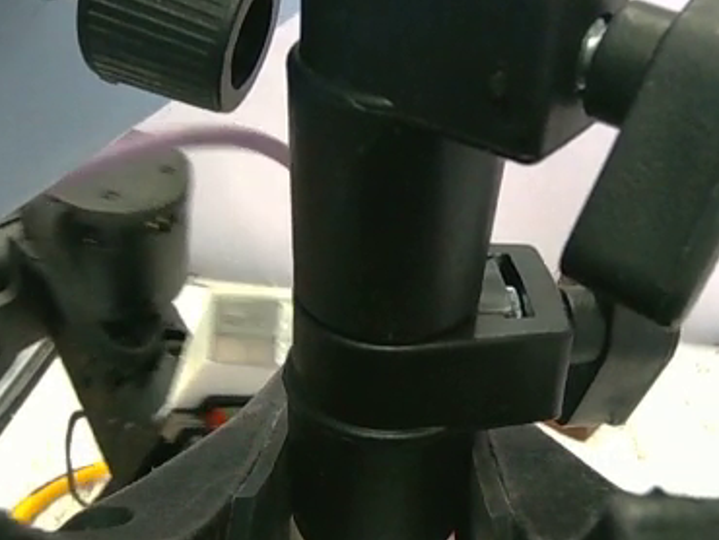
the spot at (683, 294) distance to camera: 7 cm
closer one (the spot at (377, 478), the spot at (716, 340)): the spot at (377, 478)
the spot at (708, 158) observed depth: 7 cm
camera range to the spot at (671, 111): 7 cm
